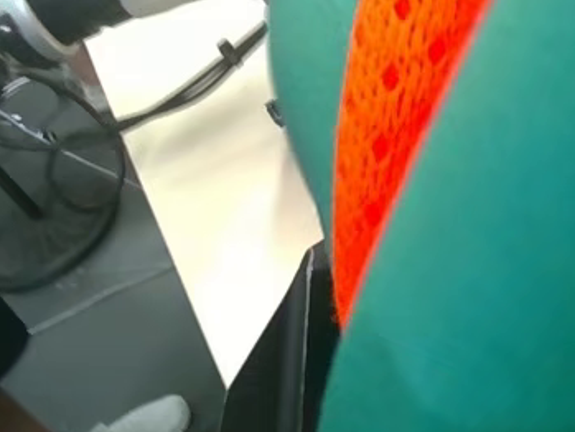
Report the depth value at the spot at (x=206, y=312).
1) 31.1 centimeters
2) 48.6 centimeters
Answer:
1) 31.1 centimeters
The spot at (x=465, y=304) or the spot at (x=163, y=136): which one is farther away from the camera?
1) the spot at (x=163, y=136)
2) the spot at (x=465, y=304)
Answer:
1) the spot at (x=163, y=136)
the depth at the spot at (x=18, y=60)?
1) 33.5 centimeters
2) 15.4 centimeters
Answer:
1) 33.5 centimeters
